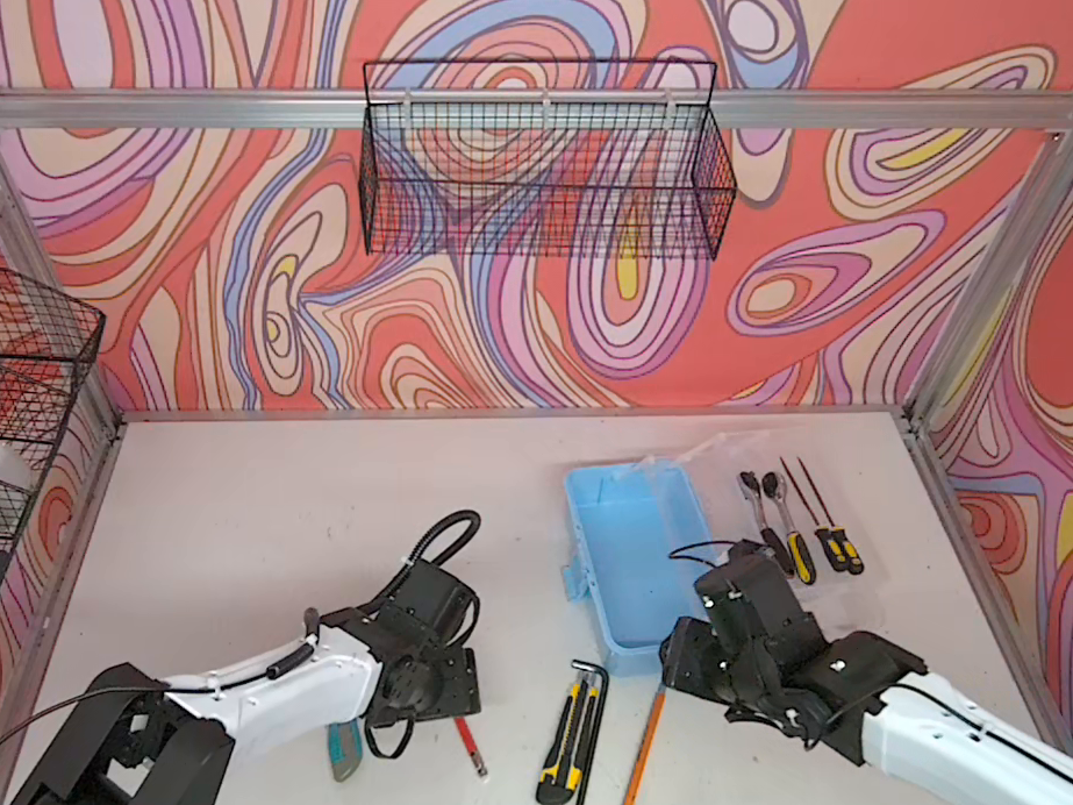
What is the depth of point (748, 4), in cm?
87.6
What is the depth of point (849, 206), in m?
1.050
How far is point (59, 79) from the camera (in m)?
0.904
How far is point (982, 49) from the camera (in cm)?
91.2
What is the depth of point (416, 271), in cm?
110.9
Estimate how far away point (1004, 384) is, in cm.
110.4
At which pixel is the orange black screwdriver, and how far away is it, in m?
(830, 547), 0.947 m
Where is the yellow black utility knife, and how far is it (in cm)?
(563, 770), 88.8 cm
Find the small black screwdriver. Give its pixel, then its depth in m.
(842, 539), 0.959 m
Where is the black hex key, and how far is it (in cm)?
(601, 702), 94.7 cm
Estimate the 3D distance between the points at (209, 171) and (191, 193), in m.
0.039
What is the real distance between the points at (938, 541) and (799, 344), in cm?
32.4
